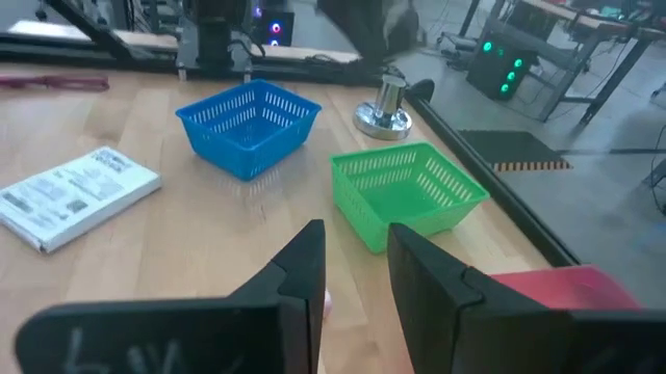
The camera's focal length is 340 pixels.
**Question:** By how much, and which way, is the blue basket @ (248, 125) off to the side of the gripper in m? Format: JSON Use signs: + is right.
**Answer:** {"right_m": -0.136}

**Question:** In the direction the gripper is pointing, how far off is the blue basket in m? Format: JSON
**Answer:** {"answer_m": 0.395}

